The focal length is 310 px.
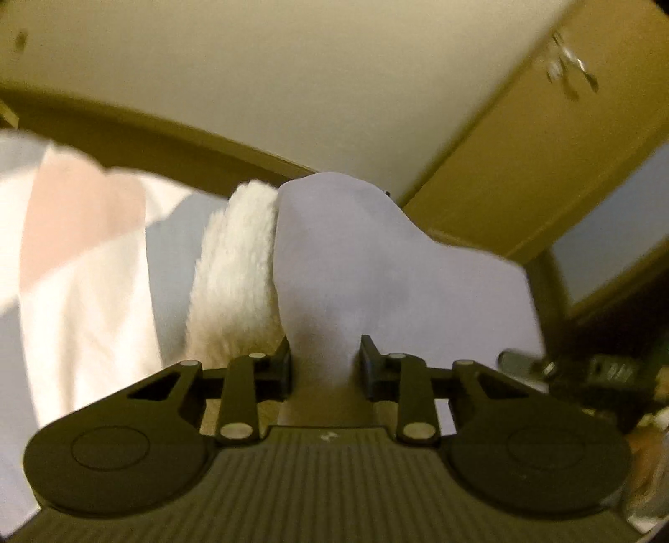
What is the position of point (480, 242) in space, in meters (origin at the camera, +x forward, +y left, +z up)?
(1.142, -0.604, 0.092)

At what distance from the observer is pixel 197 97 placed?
2.933 feet

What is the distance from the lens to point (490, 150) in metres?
0.804

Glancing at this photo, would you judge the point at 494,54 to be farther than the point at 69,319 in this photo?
Yes

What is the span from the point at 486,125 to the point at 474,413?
0.911m

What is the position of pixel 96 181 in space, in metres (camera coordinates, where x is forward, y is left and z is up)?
(0.190, 0.183, 0.066)

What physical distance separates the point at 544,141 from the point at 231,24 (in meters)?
0.998

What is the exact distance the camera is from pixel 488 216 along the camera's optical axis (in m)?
1.017

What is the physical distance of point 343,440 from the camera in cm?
6.0

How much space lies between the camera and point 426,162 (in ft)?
3.450

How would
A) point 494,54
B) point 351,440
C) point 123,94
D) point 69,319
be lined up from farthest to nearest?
point 123,94
point 494,54
point 69,319
point 351,440

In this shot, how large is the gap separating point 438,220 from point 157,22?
3.889ft

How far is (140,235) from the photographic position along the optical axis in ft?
0.657

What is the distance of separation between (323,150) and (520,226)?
0.805 metres

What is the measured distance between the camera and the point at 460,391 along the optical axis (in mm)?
79

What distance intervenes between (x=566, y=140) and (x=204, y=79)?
3.854 feet

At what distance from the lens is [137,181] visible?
22.4 cm

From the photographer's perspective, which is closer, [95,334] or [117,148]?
[95,334]

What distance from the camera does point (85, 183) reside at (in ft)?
0.600

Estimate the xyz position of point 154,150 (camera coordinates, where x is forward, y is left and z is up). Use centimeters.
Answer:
(96.9, 64.1, 42.7)

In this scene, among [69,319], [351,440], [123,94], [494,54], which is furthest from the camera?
[123,94]

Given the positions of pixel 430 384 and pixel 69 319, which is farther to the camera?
pixel 69 319

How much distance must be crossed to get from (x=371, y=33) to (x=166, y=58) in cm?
65.6
